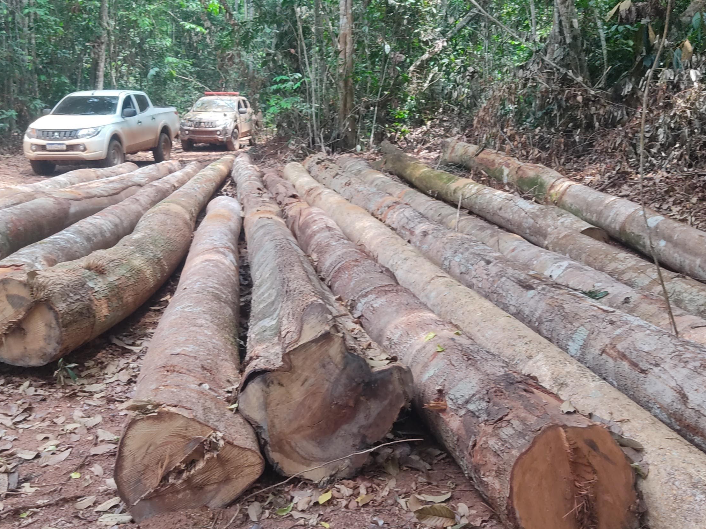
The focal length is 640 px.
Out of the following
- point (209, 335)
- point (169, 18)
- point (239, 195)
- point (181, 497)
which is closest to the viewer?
point (181, 497)

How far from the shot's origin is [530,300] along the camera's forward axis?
413 centimetres

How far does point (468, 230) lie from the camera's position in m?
6.45

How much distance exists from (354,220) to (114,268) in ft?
8.82

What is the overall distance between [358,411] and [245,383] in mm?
568

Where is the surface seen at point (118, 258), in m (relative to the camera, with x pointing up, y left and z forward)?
(0.05, 1.86, 5.01)

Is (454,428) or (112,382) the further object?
(112,382)

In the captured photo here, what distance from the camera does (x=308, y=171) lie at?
11713 millimetres

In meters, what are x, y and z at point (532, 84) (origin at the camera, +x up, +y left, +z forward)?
(2.91, -2.89, 10.33)

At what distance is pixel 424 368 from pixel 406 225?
323 cm

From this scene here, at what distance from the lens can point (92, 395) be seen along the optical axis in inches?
167

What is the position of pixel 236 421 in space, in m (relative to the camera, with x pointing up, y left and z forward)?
(-0.76, 0.56, 3.07)

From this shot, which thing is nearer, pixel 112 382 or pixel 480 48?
pixel 112 382

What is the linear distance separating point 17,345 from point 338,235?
274cm

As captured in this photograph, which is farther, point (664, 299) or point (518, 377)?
point (664, 299)

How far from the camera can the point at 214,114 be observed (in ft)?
62.8

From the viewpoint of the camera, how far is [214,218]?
7.28m

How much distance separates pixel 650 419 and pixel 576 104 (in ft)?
25.7

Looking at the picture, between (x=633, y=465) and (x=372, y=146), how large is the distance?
11.7 metres

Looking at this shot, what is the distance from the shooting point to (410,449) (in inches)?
134

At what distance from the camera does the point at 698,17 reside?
25.4ft

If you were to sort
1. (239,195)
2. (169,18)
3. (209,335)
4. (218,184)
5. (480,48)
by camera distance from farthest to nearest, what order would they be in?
(169,18), (480,48), (218,184), (239,195), (209,335)

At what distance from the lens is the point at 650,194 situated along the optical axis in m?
7.52
